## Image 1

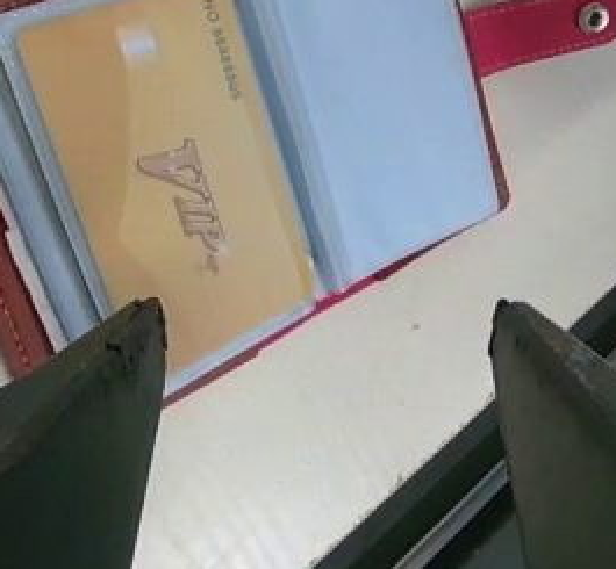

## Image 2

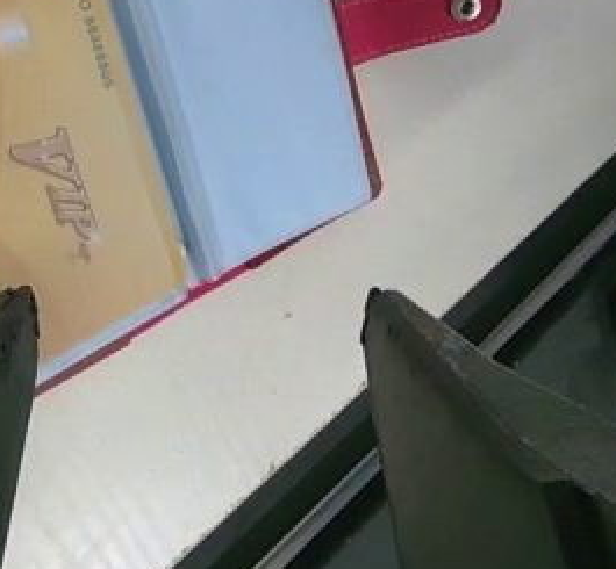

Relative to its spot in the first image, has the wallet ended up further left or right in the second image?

Left

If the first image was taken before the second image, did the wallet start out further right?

Yes

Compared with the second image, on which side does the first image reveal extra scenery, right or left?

Left

